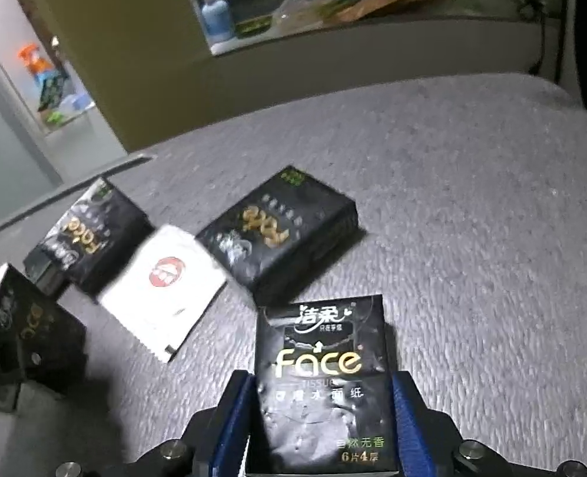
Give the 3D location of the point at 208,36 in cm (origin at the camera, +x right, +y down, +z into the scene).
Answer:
(-18.4, -43.7, 67.4)

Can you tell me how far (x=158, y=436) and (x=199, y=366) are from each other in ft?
0.109

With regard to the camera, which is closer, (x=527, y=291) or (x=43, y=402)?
(x=527, y=291)

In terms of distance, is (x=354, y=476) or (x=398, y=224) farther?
(x=398, y=224)

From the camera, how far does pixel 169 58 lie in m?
0.520

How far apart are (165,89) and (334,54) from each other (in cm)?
32.7

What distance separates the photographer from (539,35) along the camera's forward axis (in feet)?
1.659

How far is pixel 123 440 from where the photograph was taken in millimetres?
119

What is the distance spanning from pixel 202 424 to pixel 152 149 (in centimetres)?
24.0

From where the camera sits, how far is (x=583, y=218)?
0.423ft

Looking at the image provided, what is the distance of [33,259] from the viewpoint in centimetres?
19.2

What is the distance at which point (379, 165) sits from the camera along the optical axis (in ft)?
0.601

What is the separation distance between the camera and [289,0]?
63.8 cm

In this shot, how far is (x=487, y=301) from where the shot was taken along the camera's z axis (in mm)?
119

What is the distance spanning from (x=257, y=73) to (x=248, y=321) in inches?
25.82

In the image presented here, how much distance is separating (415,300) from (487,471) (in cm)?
7.7

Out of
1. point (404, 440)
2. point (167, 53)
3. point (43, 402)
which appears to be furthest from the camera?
point (167, 53)

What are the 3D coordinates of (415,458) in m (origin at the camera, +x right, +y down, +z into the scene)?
(0.029, 0.052, 0.071)

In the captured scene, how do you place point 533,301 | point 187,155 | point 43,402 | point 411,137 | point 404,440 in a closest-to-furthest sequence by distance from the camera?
point 404,440, point 533,301, point 43,402, point 411,137, point 187,155

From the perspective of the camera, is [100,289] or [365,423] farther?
[100,289]

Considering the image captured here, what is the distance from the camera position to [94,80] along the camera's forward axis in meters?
0.357

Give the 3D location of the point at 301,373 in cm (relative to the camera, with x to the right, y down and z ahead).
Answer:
(0.2, 3.9, 10.1)

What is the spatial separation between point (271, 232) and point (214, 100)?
0.628 meters
